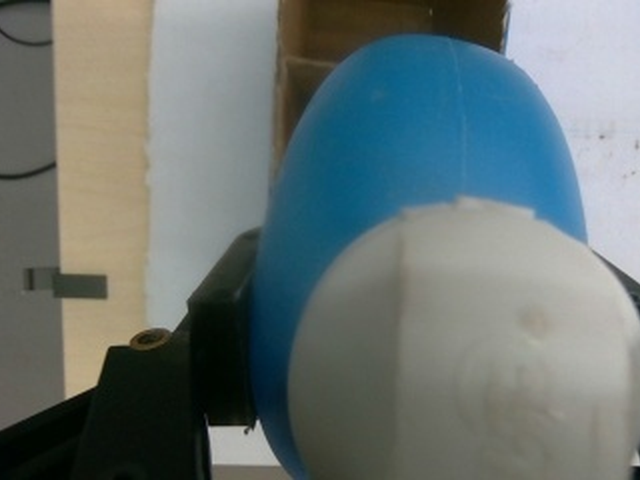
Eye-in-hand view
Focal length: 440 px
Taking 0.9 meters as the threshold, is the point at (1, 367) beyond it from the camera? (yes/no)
yes
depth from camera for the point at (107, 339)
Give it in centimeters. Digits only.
39.7
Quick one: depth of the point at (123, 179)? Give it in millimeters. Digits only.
379
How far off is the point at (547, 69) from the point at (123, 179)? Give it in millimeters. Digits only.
363
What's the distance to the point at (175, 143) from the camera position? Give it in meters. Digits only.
0.365
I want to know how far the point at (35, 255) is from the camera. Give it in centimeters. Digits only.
106.8
